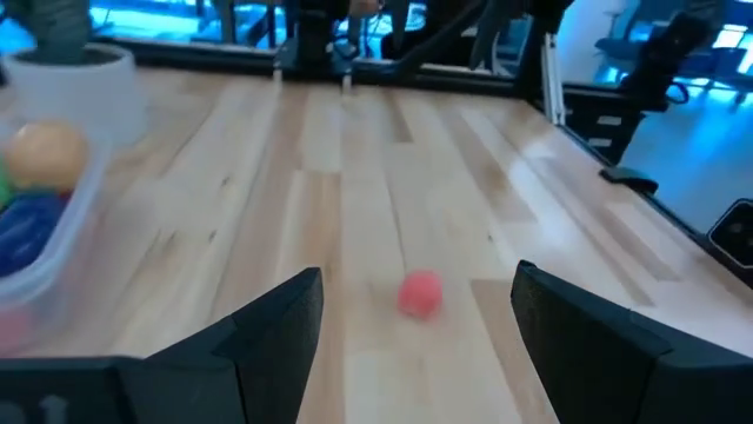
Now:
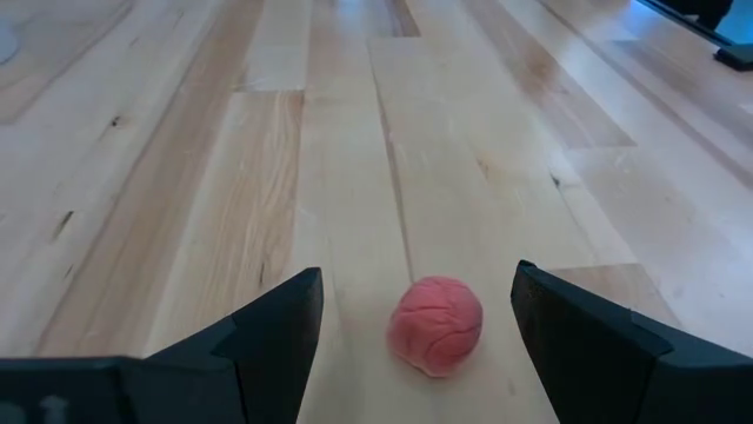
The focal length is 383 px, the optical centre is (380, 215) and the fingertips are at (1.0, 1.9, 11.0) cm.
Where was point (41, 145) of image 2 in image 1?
[184, 191]
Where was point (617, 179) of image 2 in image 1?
[525, 239]
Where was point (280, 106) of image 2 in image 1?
[326, 181]
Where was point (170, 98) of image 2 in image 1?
[256, 169]
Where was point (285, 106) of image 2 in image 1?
[329, 181]
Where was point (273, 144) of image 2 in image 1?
[324, 204]
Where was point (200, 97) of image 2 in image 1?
[275, 170]
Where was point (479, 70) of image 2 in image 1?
[451, 169]
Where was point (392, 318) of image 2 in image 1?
[398, 291]
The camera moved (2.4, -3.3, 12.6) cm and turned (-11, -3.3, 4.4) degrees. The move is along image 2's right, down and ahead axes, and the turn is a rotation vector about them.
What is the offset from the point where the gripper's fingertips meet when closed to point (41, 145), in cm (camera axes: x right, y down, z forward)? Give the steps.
Same point in image 1: (184, 191)
Lens distortion: small
With the camera's turn undone = (184, 191) rotated by (11, 3.3, -4.4) degrees = (202, 132)
Shift in x = 202 − 41 = 161 px
Pixels from centre = 202 − 380 = -178 px
Depth = (focal length × move right − pixels from centre × move ahead) ÷ shift = (383 × 2.4 − (-178) × 12.6) ÷ 161 = (919.2 − (-2242.8)) ÷ 161 = 3162 ÷ 161 = 19.6 cm
Right of the camera ≈ -17.6 cm
Down from the camera ≈ -3.7 cm
Offset = (right, down, depth) − fingertips = (-17.6, -3.7, 19.6) − (1.0, 1.9, 11.0) = (-18.6, -5.6, 8.6) cm
Between the fingers? no
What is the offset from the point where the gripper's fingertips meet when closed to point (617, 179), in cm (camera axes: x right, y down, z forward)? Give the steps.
Same point in image 1: (525, 239)
Lens distortion: small
With the camera's turn undone = (525, 239) rotated by (11, 3.3, -4.4) degrees = (551, 152)
Shift in x = 551 − 617 = -66 px
Pixels from centre = 551 − 380 = 171 px
Depth = (focal length × move right − pixels from centre × move ahead) ÷ shift = (383 × 2.4 − 171 × 12.6) ÷ (-66) = (919.2 − 2154.6) ÷ (-66) = -1235.4 ÷ (-66) = 18.7 cm
Right of the camera = (x − centre x) × depth ÷ focal length = (617 − 380) × 18.7 ÷ 383 = 11.6 cm
Down from the camera = (y − centre y) × depth ÷ focal length = (179 − 215) × 18.7 ÷ 383 = -1.8 cm
Offset = (right, down, depth) − fingertips = (11.6, -1.8, 18.7) − (1.0, 1.9, 11.0) = (10.6, -3.7, 7.7) cm
Between the fingers? no
